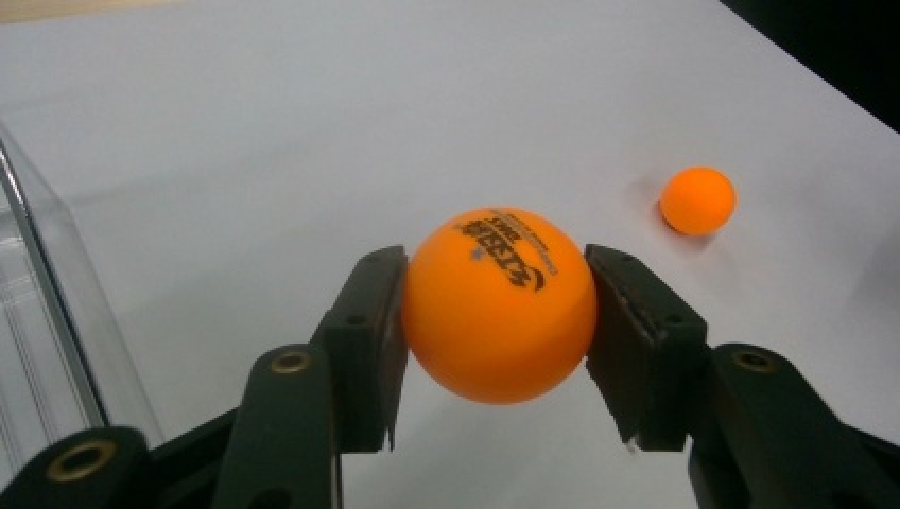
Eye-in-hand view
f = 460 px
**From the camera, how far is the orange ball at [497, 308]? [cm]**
6.9 cm.

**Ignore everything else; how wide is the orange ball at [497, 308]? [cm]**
3.3 cm.

